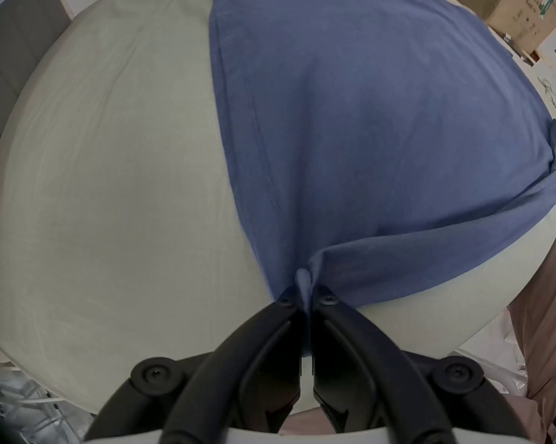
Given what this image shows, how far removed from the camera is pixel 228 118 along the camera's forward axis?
14.2 centimetres

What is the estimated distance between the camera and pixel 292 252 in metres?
0.13

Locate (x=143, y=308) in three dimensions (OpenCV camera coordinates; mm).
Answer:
(-88, 57, 116)

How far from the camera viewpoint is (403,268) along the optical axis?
130 millimetres

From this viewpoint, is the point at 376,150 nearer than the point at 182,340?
No

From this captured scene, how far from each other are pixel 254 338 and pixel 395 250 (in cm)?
10.6

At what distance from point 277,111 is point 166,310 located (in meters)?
0.16

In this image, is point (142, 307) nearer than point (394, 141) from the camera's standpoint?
Yes

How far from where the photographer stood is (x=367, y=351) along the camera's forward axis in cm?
5.7

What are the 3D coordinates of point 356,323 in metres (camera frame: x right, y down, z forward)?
(0.029, 0.039, 0.072)

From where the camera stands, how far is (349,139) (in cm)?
14.1

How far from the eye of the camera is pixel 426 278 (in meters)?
0.13

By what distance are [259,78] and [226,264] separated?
14.3 cm

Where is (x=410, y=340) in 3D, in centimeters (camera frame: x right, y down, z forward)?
(9.4, 9.2, 12.3)

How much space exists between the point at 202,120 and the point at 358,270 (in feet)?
0.49

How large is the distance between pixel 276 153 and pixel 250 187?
0.03 m

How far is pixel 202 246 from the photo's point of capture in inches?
4.80

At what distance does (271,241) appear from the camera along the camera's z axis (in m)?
0.13

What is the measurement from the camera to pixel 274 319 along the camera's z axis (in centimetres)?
8.1

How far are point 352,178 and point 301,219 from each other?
0.04m

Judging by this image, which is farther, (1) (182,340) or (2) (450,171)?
(2) (450,171)
